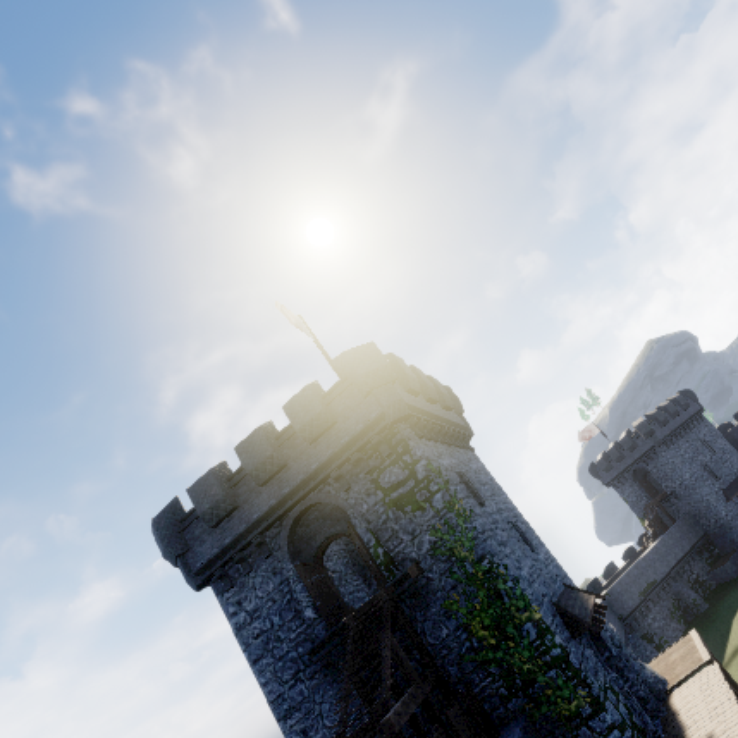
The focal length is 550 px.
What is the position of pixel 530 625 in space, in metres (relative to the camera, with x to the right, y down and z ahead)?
(5.18, 8.15, 17.15)

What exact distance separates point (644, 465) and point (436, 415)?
151ft

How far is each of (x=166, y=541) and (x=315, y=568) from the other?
6032 millimetres

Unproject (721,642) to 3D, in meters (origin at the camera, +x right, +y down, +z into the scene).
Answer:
(28.09, 21.85, 41.14)

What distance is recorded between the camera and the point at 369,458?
67.7ft

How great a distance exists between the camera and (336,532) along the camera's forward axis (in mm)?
20988

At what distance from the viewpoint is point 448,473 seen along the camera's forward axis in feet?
67.8

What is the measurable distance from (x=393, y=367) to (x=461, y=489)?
5.71 m

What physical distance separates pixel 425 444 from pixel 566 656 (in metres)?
8.43

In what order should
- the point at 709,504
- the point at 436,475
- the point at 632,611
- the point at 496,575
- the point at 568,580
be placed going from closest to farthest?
the point at 496,575
the point at 436,475
the point at 568,580
the point at 632,611
the point at 709,504

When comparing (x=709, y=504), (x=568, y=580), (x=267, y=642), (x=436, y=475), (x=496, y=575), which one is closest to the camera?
(x=496, y=575)

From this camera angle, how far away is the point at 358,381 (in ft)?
67.4

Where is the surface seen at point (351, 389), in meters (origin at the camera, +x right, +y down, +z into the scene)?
(-0.54, 0.79, 20.97)

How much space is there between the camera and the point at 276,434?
73.5 ft

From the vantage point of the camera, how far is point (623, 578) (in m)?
49.9

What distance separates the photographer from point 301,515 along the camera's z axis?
21.6 meters

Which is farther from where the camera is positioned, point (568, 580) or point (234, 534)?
point (568, 580)

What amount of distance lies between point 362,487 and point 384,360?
4.77m

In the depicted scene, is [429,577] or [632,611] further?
[632,611]

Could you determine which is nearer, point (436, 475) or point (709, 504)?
point (436, 475)

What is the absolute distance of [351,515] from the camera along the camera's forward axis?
20342 mm

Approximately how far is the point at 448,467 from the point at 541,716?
862 cm

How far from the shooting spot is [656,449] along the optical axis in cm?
5745
